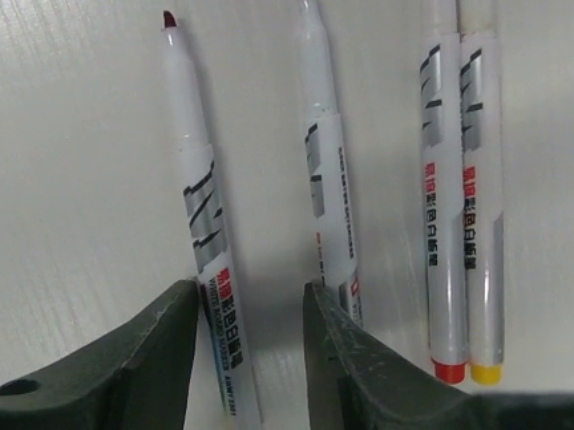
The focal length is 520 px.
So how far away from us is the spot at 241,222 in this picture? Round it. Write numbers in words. fifteen centimetres
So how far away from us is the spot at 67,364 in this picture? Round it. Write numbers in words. nine centimetres
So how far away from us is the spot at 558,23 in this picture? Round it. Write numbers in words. fourteen centimetres
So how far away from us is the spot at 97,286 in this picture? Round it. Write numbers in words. fifteen centimetres
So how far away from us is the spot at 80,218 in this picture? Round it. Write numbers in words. fourteen centimetres
